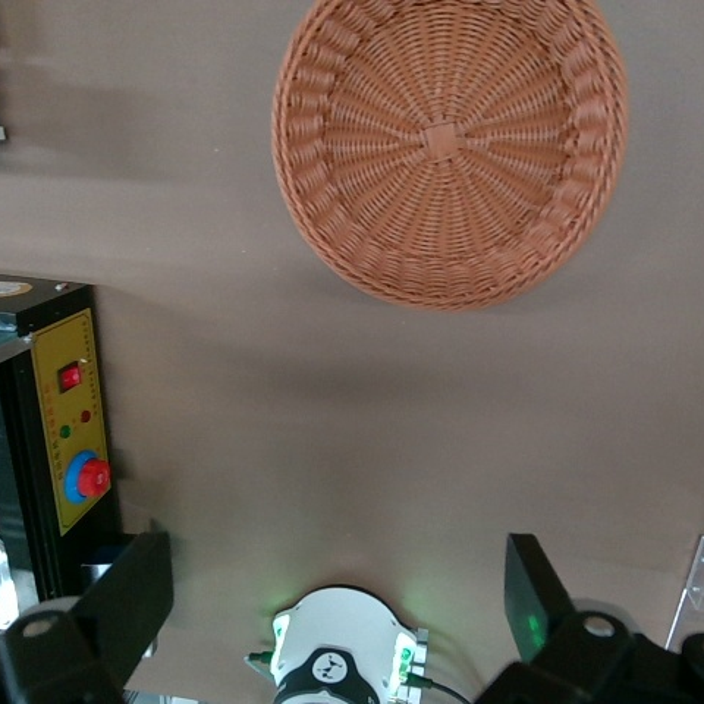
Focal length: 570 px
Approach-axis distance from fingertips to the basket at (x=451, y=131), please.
~38.7 centimeters.
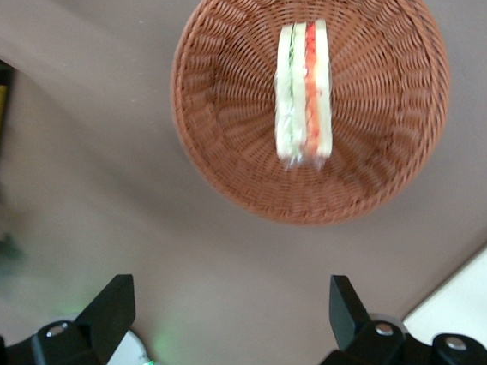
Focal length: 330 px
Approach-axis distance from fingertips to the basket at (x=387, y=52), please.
~22.2 centimeters.
